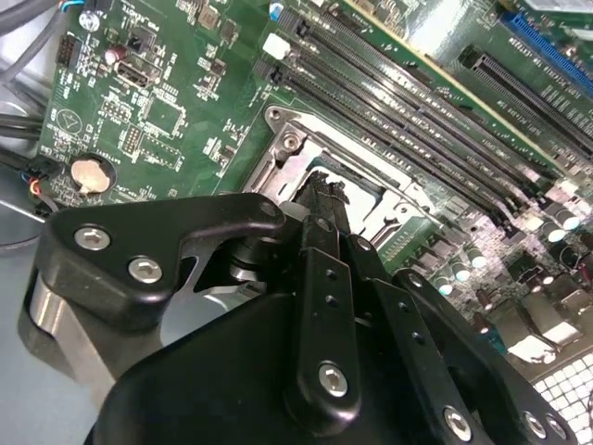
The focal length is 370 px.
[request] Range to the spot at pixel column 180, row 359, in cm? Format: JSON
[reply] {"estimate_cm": 6.1}
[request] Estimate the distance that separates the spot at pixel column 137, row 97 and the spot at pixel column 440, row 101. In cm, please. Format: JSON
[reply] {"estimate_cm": 14.0}
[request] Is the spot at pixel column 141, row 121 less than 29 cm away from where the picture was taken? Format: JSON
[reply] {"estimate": true}
